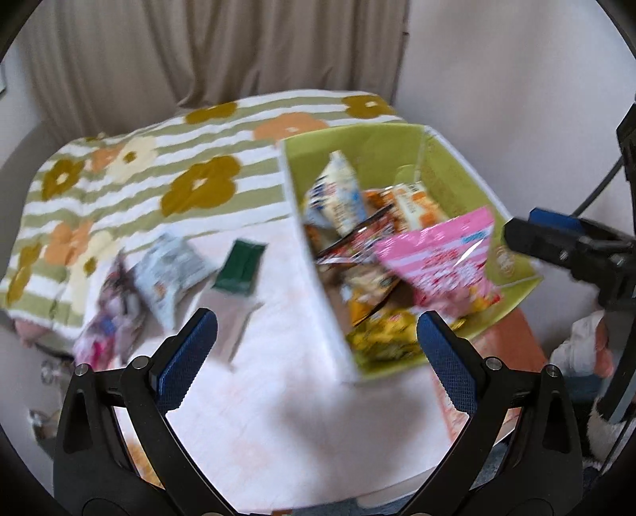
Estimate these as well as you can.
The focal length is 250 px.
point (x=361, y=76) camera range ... 118cm
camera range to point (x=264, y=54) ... 96cm
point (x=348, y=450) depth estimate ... 22cm
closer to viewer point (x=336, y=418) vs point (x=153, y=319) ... point (x=336, y=418)
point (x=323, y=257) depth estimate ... 29cm
